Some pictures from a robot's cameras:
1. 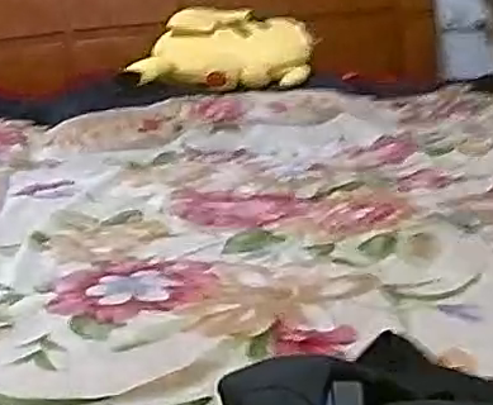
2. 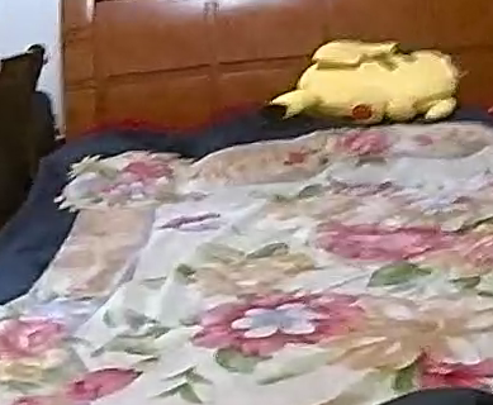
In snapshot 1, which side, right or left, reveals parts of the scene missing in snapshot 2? right
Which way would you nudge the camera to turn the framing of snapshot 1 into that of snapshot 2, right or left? left
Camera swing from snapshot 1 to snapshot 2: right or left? left
